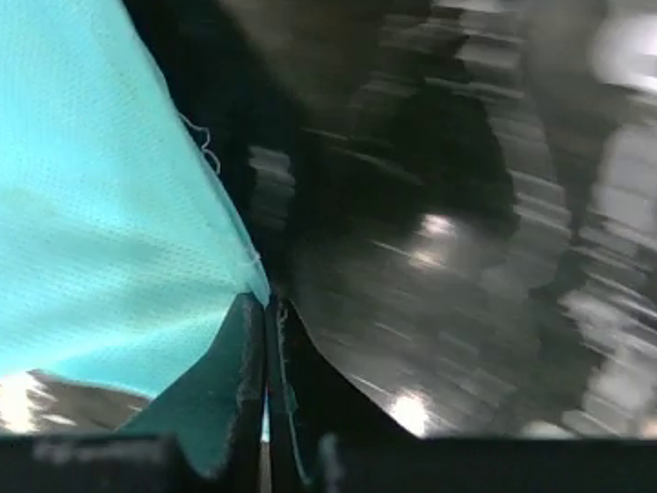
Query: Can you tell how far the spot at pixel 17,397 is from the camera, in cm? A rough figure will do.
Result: Estimated at 20 cm.
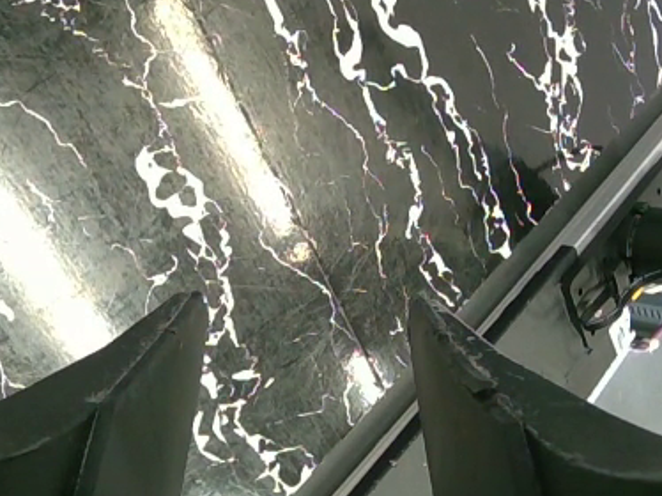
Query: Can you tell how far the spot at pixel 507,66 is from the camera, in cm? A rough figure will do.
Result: Estimated at 46 cm.
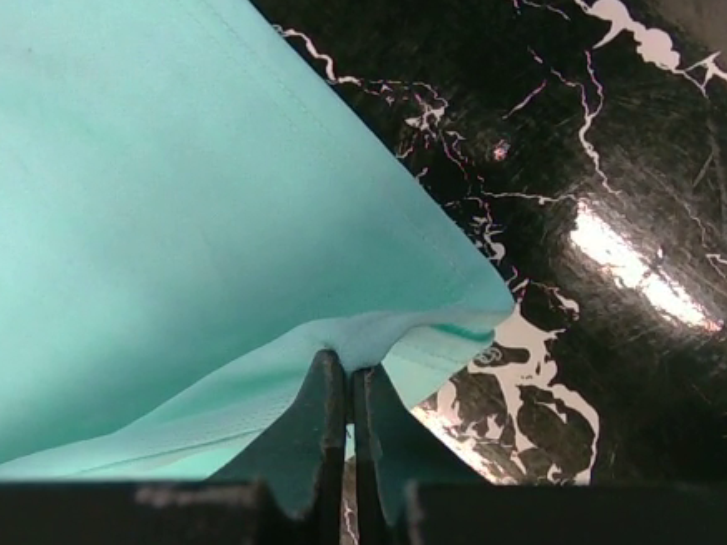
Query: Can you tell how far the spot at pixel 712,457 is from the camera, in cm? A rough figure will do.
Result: Estimated at 20 cm.
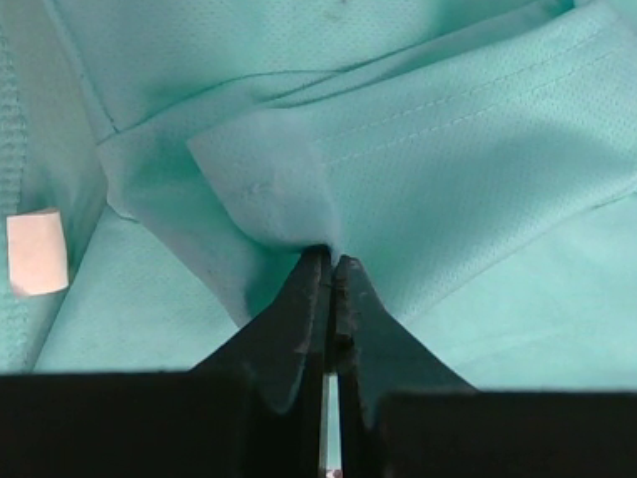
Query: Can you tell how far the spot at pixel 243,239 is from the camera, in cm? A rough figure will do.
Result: Estimated at 16 cm.
